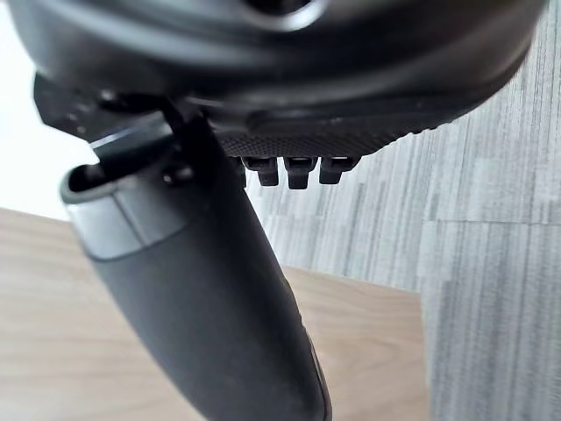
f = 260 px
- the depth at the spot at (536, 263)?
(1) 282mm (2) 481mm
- 2
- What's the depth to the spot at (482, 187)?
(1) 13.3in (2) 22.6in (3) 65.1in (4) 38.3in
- 2
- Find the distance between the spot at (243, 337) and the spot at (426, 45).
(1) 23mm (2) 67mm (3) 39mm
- 2
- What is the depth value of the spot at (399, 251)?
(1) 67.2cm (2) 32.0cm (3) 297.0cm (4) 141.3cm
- 1
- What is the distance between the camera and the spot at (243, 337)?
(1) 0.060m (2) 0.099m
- 1
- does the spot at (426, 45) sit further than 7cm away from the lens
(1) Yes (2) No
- 2
